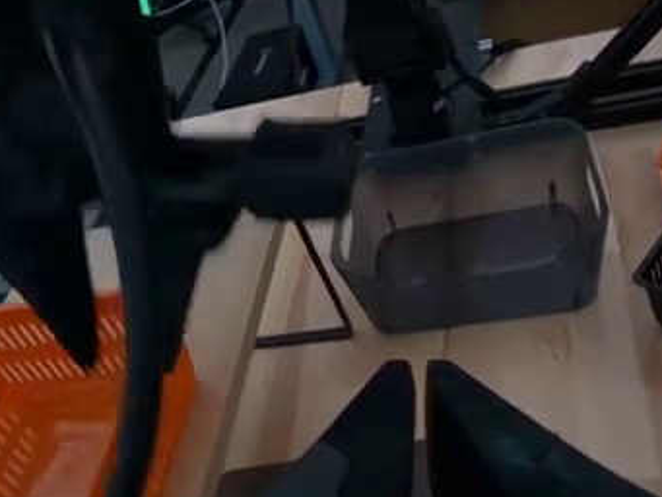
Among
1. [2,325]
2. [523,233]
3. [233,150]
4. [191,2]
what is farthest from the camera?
[191,2]

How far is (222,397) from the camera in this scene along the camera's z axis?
0.998ft

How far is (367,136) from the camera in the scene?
663 mm

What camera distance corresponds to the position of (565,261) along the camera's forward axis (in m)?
0.434

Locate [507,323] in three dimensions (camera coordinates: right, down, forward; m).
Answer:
(0.136, 0.058, 0.475)

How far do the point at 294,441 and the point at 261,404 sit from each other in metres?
0.049

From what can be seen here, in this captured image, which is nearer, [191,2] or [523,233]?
[523,233]

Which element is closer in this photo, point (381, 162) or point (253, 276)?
point (253, 276)

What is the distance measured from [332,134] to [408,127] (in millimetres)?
465

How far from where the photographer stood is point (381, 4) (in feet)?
1.744

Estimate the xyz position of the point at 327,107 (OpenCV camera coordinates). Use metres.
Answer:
(-0.003, -0.174, 0.798)

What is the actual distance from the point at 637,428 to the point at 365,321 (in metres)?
0.223

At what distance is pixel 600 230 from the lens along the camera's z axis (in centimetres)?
41.9

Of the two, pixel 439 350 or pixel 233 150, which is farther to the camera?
pixel 439 350

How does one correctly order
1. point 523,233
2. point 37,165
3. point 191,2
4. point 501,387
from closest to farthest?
point 37,165 → point 501,387 → point 523,233 → point 191,2

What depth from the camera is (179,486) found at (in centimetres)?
27.2

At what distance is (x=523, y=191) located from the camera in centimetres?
55.8

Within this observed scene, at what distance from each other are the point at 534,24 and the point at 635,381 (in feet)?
7.269

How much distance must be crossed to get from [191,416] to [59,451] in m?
0.113

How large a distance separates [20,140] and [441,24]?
0.516m

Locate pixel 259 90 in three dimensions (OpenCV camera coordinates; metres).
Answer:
(-0.255, -0.568, 2.325)

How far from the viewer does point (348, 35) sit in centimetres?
55.8

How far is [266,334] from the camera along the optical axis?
547mm
